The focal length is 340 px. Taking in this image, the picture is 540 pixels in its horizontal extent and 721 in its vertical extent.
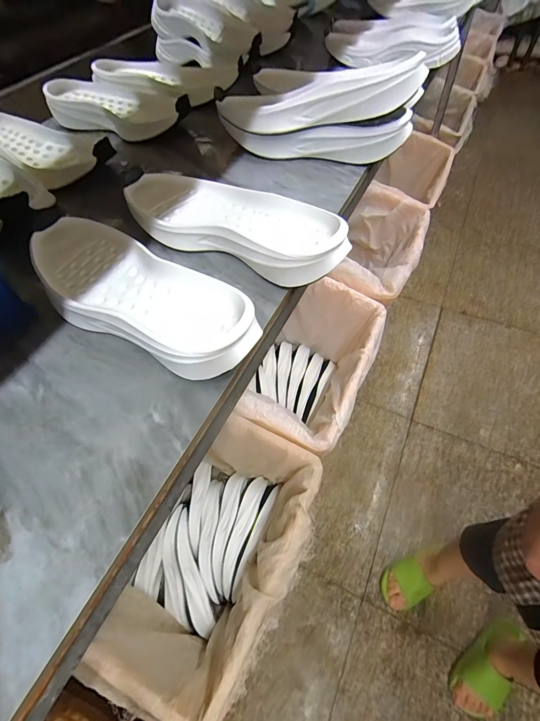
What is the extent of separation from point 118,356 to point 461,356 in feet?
4.784

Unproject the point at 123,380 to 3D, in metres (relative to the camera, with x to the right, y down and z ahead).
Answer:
(-0.136, 0.019, 0.318)

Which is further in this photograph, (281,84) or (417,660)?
(417,660)

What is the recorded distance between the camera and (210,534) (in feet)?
2.937

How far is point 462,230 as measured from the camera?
1947 mm

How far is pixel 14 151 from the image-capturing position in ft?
1.752

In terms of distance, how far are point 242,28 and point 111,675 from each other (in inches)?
49.51

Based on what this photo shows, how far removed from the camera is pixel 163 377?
1.043ft

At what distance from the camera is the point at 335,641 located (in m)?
0.954

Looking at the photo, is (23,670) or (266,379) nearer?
(23,670)

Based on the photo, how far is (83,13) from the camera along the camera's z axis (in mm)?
1476

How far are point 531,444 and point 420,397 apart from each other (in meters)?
0.389

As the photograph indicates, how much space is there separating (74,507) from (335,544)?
1009mm

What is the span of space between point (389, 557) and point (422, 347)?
2.701ft

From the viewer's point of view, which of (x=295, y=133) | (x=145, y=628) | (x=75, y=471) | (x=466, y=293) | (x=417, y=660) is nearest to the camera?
(x=75, y=471)

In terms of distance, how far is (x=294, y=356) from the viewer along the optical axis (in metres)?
1.199

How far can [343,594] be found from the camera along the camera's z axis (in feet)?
3.285

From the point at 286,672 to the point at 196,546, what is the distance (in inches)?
17.51

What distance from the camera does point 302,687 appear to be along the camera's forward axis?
916 mm

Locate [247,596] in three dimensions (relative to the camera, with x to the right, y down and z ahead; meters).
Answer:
(-0.040, 0.425, 0.616)

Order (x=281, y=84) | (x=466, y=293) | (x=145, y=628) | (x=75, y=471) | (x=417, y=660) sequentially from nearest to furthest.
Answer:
(x=75, y=471)
(x=281, y=84)
(x=145, y=628)
(x=417, y=660)
(x=466, y=293)

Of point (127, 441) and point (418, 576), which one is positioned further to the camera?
point (418, 576)

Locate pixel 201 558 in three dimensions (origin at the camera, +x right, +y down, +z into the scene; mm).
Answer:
(-174, 502, 869)
